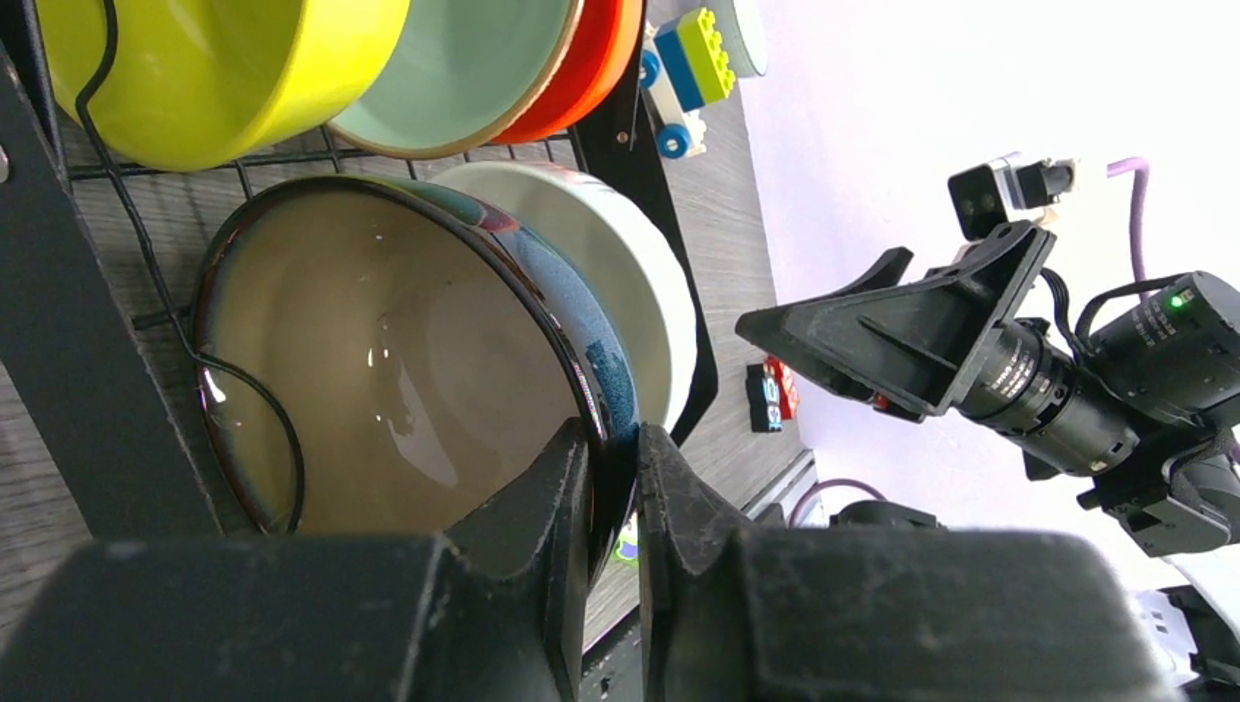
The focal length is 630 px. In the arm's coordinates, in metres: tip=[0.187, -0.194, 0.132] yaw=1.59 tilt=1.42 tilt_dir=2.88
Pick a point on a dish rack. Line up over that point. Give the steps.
Dish rack: at (92, 354)
Going straight down, the gripper lands at: (359, 466)
Gap right in the picture ≈ -0.080 m
Gap up in the picture ≈ 0.004 m
Picture right, in the arm's axes = (cos(yaw), sin(yaw)) = (cos(1.59), sin(1.59)) = (-0.019, 1.000)
Picture up, in the arm's axes = (-sin(yaw), cos(yaw)) = (-1.000, -0.019)
Move = gap right · picture right + gap up · picture up = -0.080 · (-0.019, 1.000) + 0.004 · (-1.000, -0.019) = (-0.002, -0.080) m
Goal = tip + move = (0.187, -0.194) + (-0.002, -0.080) = (0.185, -0.274) m
Distance to move = √((-0.002)² + (-0.080)²) = 0.080 m
Already lined up (within 0.02 m)? 0.080 ≥ 0.02, so no
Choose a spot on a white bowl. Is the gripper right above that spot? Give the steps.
White bowl: at (591, 223)
Going straight down, the gripper lands at: (359, 466)
Gap right in the picture ≈ 0.001 m
Gap up in the picture ≈ 0.061 m
Picture right, in the arm's axes = (cos(yaw), sin(yaw)) = (cos(1.59), sin(1.59)) = (-0.019, 1.000)
Picture up, in the arm's axes = (-sin(yaw), cos(yaw)) = (-1.000, -0.019)
Move = gap right · picture right + gap up · picture up = 0.001 · (-0.019, 1.000) + 0.061 · (-1.000, -0.019) = (-0.061, 0.000) m
Goal = tip + move = (0.187, -0.194) + (-0.061, 0.000) = (0.126, -0.194) m
Distance to move = √((-0.061)² + 0.000²) = 0.061 m
Lined up (within 0.02 m)? 0.061 ≥ 0.02, so no
